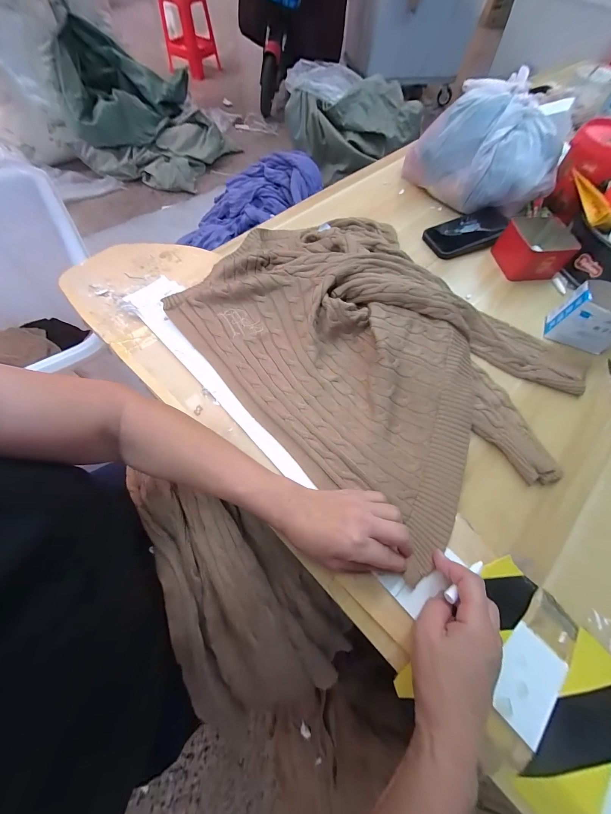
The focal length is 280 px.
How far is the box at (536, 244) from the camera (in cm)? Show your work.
Edge pixels: (491, 248), (580, 248)
Real span ≈ 16.5 cm
Span in the image = 580 - 491 = 89 px
Depth = focal length · real span / span in the image = 280 · 16.5 / 89 = 51.9 cm
